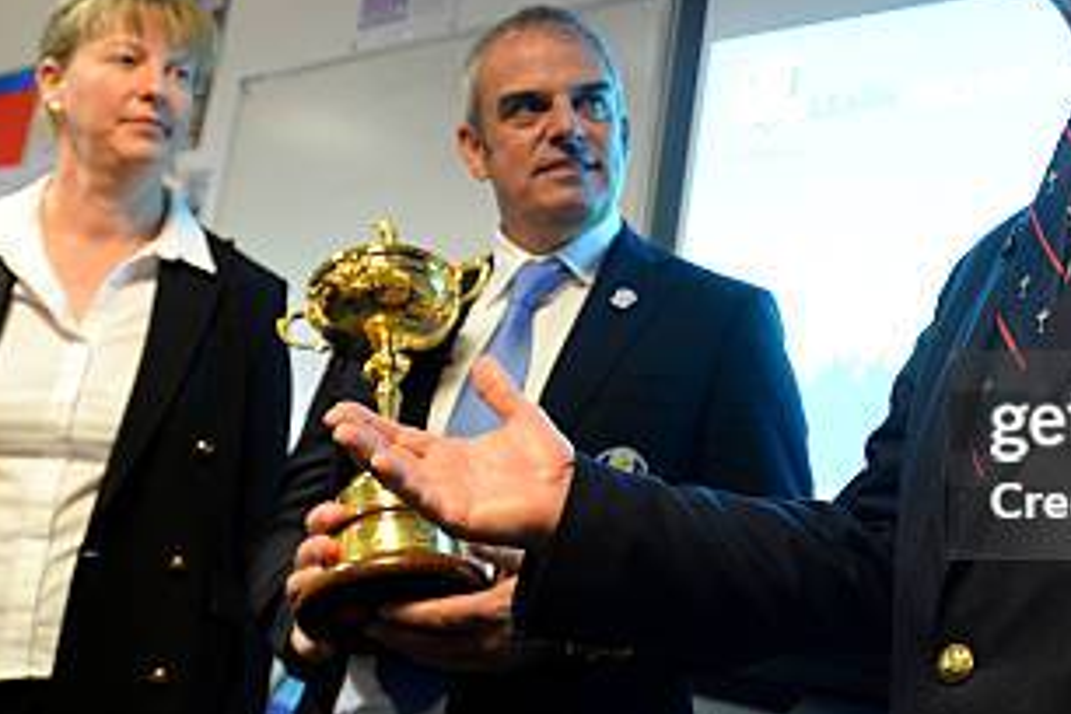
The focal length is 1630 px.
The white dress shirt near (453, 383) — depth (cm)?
around 147.1 centimetres
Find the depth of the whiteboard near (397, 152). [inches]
around 103.0 inches
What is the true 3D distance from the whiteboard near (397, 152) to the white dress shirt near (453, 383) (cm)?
around 121.3 centimetres
